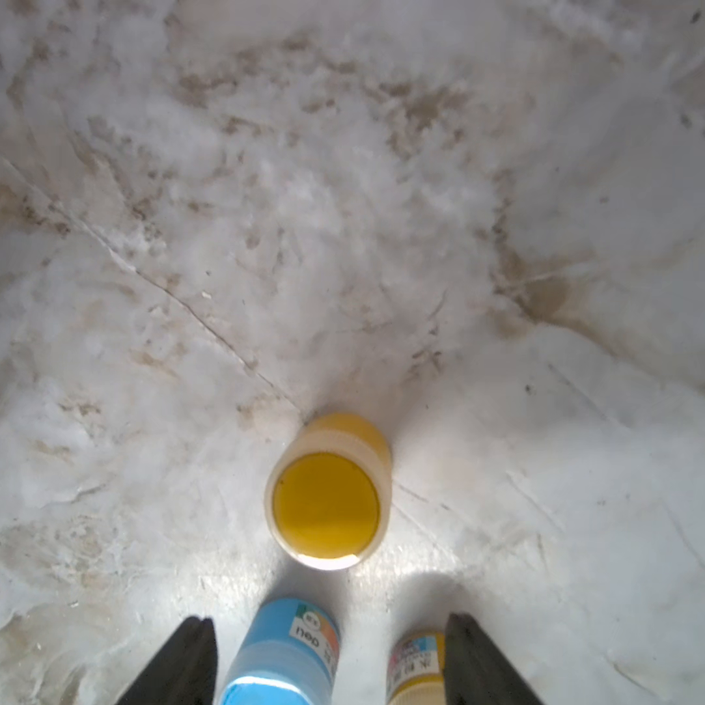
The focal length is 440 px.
by how far is the orange can seen at column 327, row 493 above or below the gripper axis in the wrist cam image
=> up: 0.014 metres
